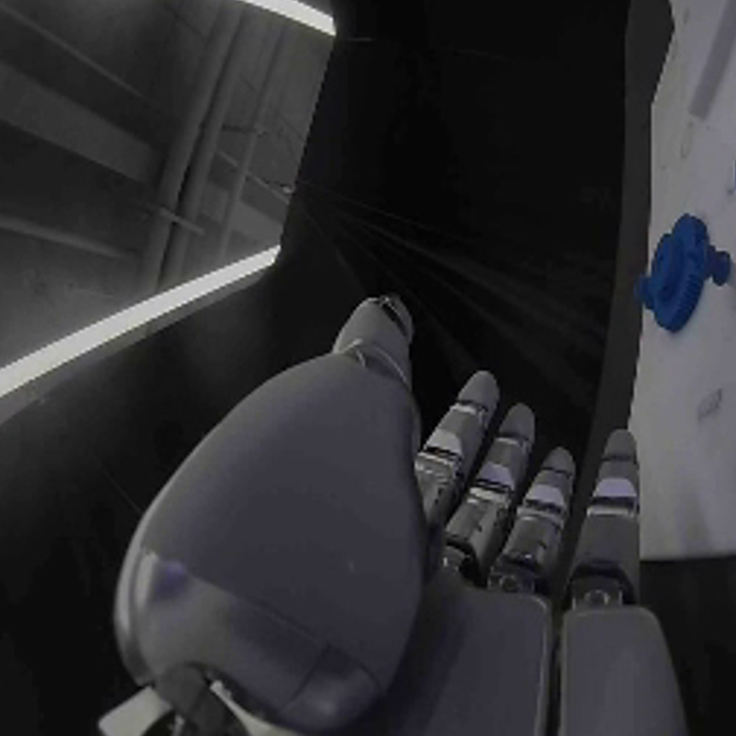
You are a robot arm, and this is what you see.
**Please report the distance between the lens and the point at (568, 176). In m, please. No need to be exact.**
1.1 m

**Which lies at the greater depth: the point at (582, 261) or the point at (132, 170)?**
The point at (132, 170)

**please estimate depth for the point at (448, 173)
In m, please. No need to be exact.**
1.2 m

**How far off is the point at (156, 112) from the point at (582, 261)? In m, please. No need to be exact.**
2.3 m

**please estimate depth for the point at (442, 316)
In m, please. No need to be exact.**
1.2 m

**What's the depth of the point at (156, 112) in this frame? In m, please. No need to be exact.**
1.9 m

